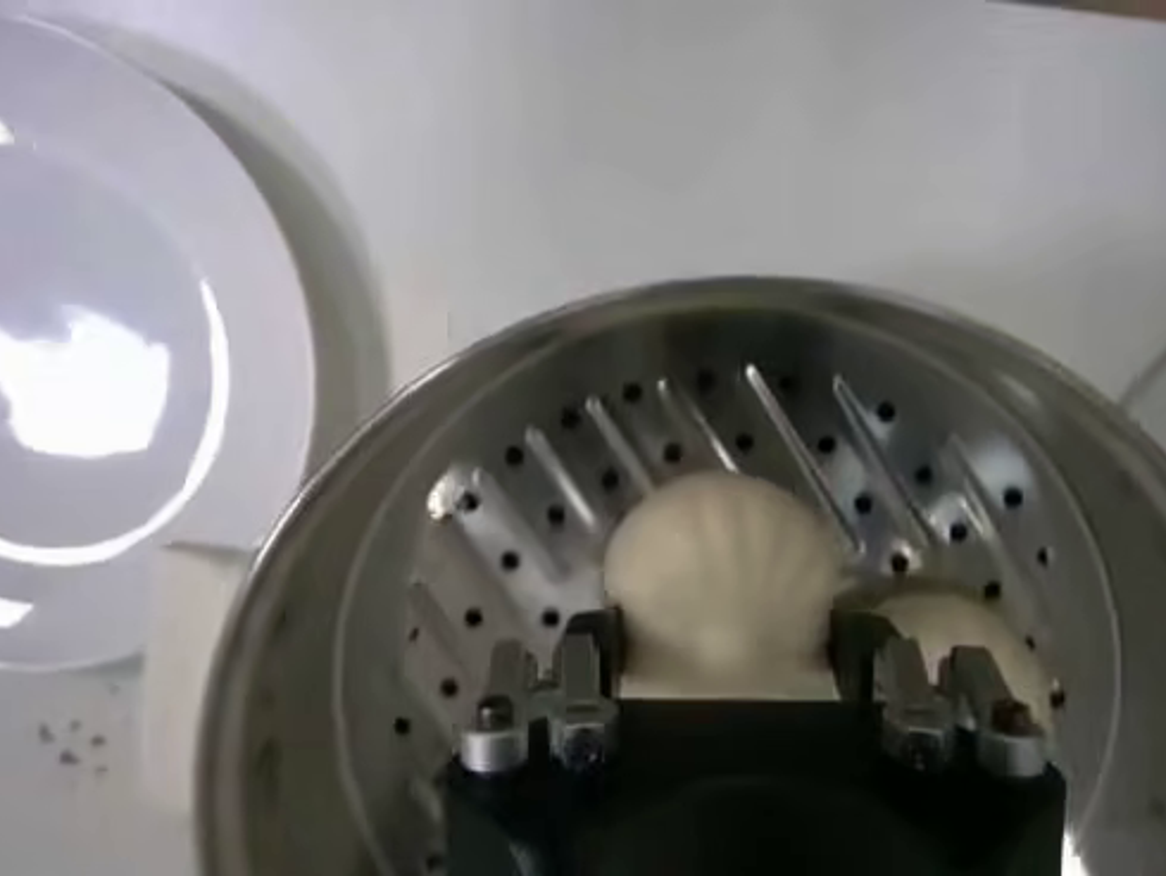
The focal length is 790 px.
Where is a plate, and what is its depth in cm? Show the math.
Pixel: (117, 370)
Edges: (116, 60), (116, 658)
Size in pixels = 658 − 60 = 598 px
Physical size ≈ 29.3 cm
Distance = focal length × physical size ÷ size in pixels = 790 × 29.3 ÷ 598 = 38.7 cm
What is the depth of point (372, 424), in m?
0.186
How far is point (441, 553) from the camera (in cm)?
27.4
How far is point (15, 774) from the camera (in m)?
0.431
